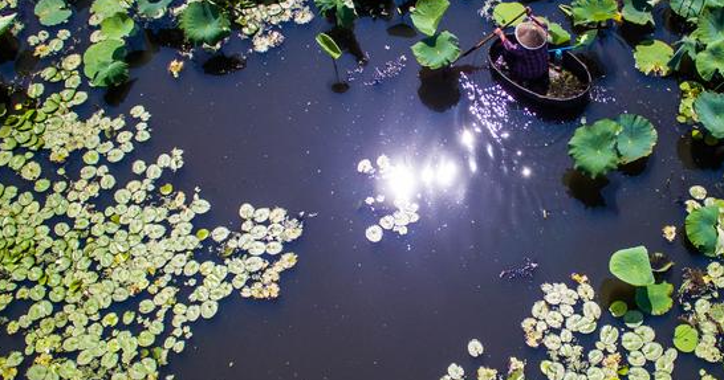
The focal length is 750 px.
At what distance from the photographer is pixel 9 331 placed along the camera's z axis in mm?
5162

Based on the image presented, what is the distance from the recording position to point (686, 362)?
4.72 m

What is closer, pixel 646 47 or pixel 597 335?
pixel 597 335

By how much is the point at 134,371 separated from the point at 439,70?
316 centimetres

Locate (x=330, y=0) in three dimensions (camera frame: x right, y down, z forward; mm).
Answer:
(-254, -1569, 6169)

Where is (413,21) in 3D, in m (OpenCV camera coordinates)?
(0.42, -1.38, 6.06)

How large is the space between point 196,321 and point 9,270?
4.51 feet

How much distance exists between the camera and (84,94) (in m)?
6.12

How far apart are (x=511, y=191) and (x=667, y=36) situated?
6.82ft

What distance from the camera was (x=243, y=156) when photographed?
5767 mm

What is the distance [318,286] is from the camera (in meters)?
5.20

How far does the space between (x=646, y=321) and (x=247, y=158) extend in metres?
3.08

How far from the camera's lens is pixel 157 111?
6.05 m

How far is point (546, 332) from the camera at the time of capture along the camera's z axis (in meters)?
4.88

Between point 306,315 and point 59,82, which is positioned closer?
point 306,315

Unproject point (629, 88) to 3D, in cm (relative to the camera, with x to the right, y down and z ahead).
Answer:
(213, -81, 582)

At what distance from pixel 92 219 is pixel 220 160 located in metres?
0.98

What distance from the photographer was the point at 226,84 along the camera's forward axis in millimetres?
6168

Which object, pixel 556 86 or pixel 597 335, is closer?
pixel 597 335

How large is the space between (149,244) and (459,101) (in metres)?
2.54

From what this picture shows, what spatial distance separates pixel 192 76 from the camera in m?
6.24
